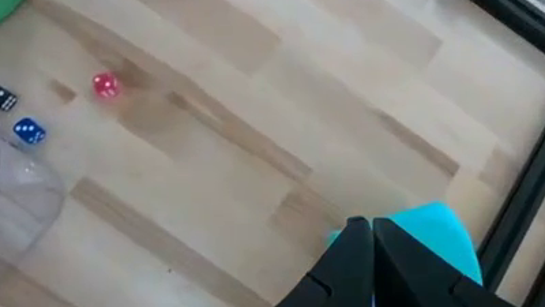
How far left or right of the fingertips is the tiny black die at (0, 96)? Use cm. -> 25.3 centimeters left
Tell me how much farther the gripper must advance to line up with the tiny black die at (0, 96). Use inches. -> About 8.6 inches
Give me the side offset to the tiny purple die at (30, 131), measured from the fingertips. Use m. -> 0.228 meters left
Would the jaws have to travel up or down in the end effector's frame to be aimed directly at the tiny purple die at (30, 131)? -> Down
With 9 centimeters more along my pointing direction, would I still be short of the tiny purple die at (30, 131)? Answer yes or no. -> Yes
